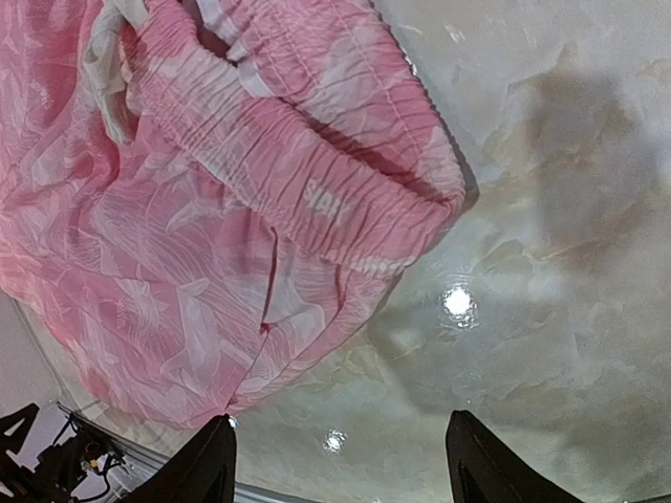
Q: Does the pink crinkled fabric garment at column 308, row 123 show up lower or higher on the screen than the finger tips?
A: higher
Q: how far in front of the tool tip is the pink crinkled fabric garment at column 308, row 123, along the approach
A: about 7.0 centimetres
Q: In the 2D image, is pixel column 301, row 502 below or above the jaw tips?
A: below
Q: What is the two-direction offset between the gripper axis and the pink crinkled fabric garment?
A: 1.1 centimetres to the left, then 7.7 centimetres up
